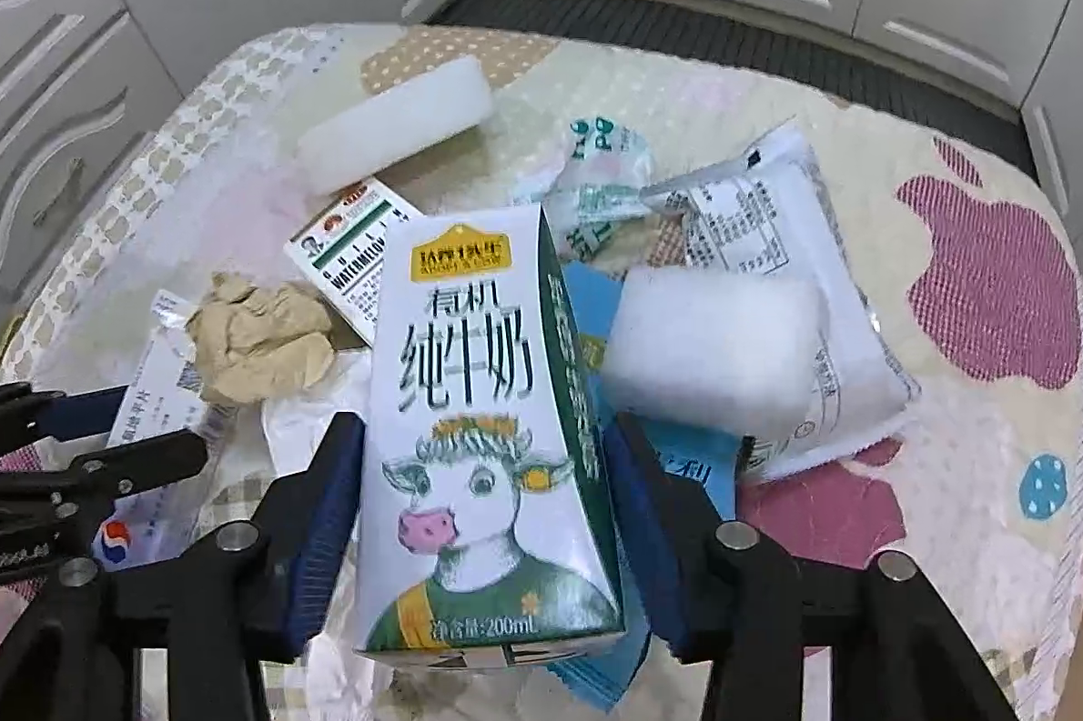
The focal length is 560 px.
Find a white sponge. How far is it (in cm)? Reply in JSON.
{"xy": [442, 102], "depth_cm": 22.7}
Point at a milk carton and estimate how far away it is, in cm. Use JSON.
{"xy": [488, 545], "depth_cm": 9.0}
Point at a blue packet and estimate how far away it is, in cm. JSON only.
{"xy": [705, 455], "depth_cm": 14.6}
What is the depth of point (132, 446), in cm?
16.5
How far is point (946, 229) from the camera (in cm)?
19.8
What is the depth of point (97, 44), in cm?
55.3
